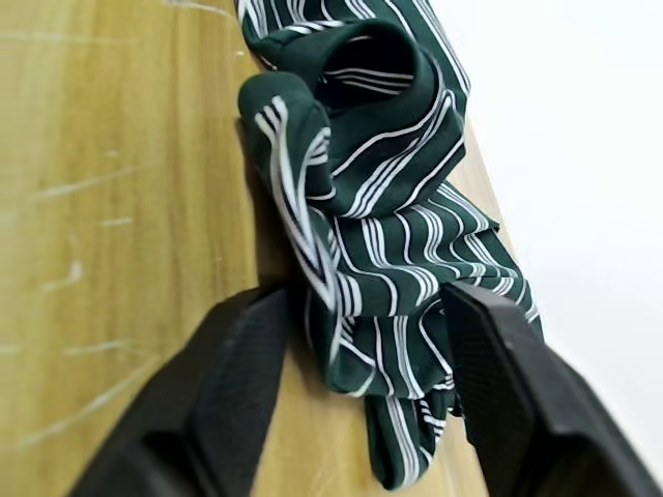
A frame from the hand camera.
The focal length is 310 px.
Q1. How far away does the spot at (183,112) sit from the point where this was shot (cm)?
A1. 10.3 centimetres

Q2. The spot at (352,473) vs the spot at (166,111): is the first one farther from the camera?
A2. Yes

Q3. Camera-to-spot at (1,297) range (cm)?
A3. 6.6 centimetres

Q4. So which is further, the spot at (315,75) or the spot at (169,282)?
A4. The spot at (315,75)

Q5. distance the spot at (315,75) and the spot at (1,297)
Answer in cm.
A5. 11.3 centimetres

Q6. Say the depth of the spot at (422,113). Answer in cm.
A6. 12.0 centimetres

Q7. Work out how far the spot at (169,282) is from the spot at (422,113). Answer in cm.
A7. 10.6 centimetres

